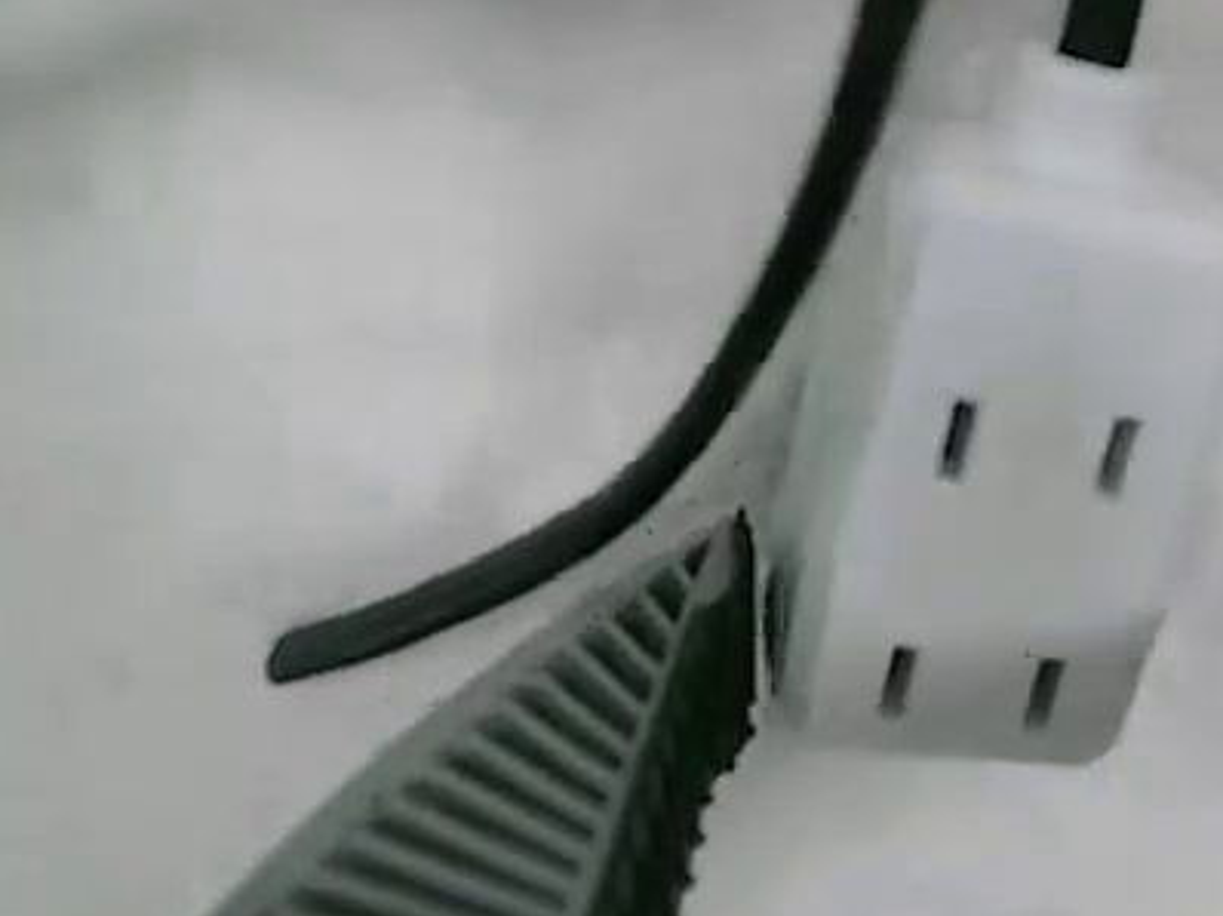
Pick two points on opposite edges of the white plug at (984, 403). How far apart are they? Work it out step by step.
Real size ≈ 3.3 cm
Edges: (809, 370), (1207, 447)
Size in the image = sqrt((1207 - 809)^2 + (447 - 370)^2) = 405 px
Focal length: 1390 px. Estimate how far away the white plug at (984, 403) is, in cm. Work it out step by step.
Depth = focal length * real size / size in the image = 1390 * 3.3 / 405 = 11.3 cm
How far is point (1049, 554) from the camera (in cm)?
11.7
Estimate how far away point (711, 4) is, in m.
0.102
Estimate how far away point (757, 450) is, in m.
0.126
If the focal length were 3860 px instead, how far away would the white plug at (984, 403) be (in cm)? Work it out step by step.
Depth = focal length * real size / size in the image = 3860 * 3.3 / 405 = 31.5 cm
